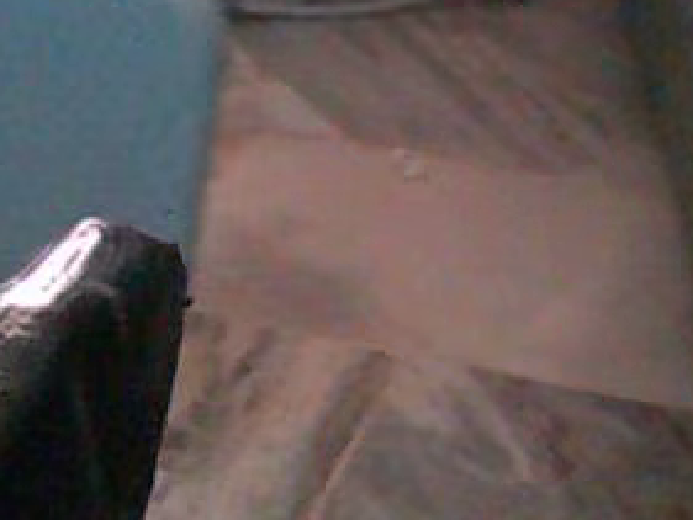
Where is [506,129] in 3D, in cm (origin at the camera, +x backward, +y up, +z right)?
(-122.6, 16.3, 20.1)

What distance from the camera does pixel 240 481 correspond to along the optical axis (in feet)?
2.99

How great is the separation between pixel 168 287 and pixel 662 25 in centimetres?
101.6

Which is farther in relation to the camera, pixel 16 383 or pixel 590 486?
pixel 590 486

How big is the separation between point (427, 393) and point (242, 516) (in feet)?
0.68

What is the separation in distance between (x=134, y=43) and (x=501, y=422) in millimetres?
692

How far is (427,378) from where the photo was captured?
986mm

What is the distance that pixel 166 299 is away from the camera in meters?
0.10

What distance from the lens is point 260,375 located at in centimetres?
98.3

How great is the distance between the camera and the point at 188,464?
0.92 m

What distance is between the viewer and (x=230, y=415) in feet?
3.13

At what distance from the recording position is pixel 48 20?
0.34 m

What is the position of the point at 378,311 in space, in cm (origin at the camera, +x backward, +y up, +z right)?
(-103.8, -5.2, 3.5)

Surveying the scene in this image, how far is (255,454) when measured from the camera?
0.93 metres

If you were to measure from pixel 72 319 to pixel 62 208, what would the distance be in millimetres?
312

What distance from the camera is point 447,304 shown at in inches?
41.14

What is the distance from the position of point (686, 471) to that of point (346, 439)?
31.9 centimetres

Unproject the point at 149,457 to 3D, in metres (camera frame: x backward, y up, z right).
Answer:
(-0.096, -0.018, -0.018)

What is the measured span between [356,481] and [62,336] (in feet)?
2.83
